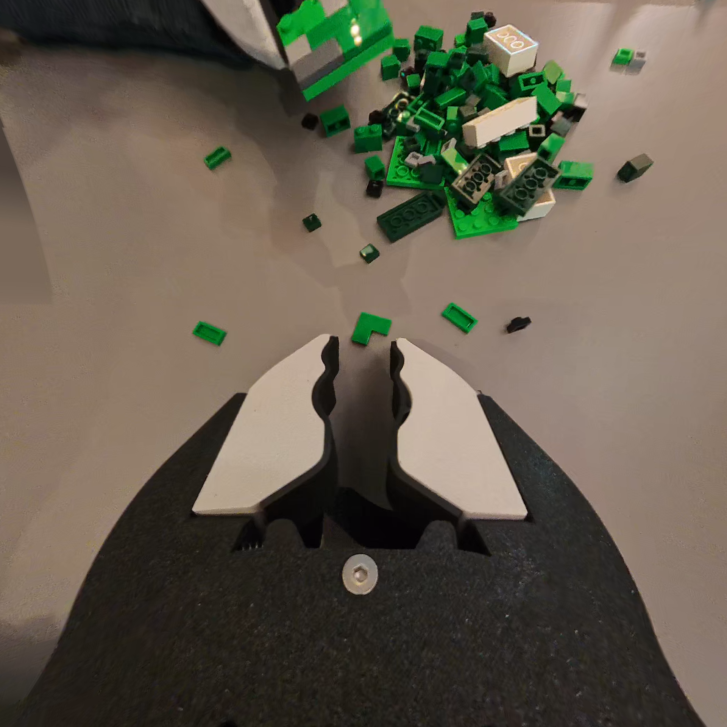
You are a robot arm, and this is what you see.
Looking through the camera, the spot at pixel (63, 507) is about 144 mm away.
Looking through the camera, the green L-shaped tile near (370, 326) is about 153 mm away.
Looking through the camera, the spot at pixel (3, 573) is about 139 mm away.
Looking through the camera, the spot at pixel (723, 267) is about 147 mm away.
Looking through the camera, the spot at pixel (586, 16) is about 196 mm away.
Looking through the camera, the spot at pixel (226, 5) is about 105 mm away.
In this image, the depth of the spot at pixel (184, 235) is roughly 179 mm.
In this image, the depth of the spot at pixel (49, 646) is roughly 129 mm.
